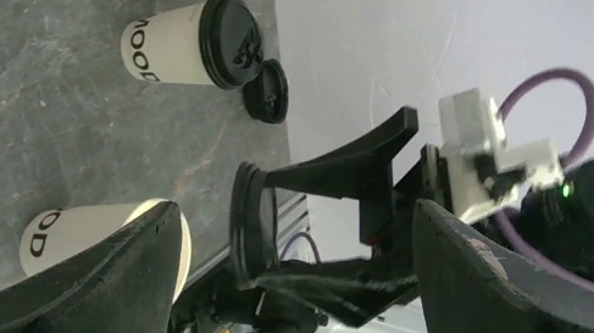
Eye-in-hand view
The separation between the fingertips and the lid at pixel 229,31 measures 354 mm.
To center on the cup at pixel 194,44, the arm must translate left.
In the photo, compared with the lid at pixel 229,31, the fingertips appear lower.
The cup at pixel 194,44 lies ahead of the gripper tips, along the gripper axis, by 283 mm.
